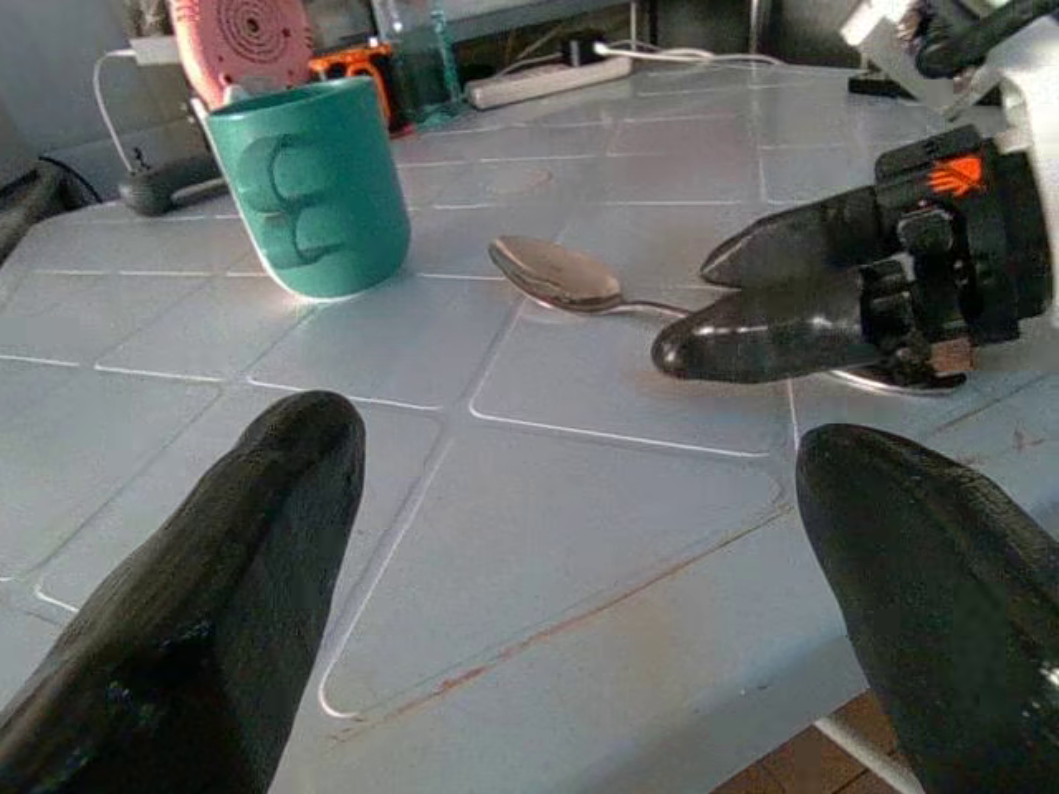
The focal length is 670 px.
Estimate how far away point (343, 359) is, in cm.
28.2
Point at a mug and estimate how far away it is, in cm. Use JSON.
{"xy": [303, 153], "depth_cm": 28.0}
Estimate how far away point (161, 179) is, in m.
0.57
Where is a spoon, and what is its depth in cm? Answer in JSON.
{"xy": [565, 280], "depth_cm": 27.6}
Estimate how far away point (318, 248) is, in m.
0.30
